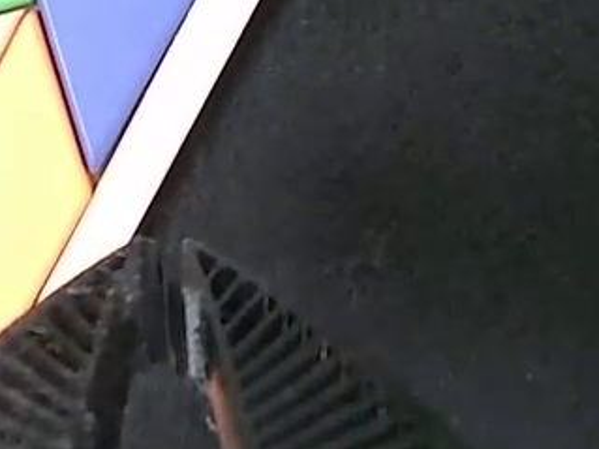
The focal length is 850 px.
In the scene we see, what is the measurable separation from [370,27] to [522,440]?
91 mm

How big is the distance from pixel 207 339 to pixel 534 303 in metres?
0.09

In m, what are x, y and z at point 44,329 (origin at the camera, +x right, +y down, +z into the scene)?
(-0.033, 0.014, 0.111)

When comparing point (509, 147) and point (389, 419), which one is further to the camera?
point (509, 147)

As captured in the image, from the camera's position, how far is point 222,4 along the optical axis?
0.16 meters

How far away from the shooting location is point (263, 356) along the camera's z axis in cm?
10.8

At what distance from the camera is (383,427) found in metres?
0.10

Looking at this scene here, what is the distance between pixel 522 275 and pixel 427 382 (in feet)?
0.10

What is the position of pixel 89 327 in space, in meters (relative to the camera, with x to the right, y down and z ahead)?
(-0.028, 0.014, 0.112)

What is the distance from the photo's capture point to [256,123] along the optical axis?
16.5cm

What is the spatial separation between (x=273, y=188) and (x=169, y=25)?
0.124ft

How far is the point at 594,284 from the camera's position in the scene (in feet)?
0.59

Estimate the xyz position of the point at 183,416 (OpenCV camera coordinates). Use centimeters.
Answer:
(-2.4, 3.9, 17.7)

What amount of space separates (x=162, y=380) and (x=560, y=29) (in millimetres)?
105

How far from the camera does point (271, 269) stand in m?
0.17

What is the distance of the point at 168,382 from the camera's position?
6.87 inches

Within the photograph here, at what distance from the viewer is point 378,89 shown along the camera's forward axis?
6.54 inches

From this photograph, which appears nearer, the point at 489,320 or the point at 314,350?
the point at 314,350

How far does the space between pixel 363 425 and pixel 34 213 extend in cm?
9.0

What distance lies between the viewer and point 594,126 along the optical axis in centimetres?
17.2

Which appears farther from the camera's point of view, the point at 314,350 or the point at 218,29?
the point at 218,29
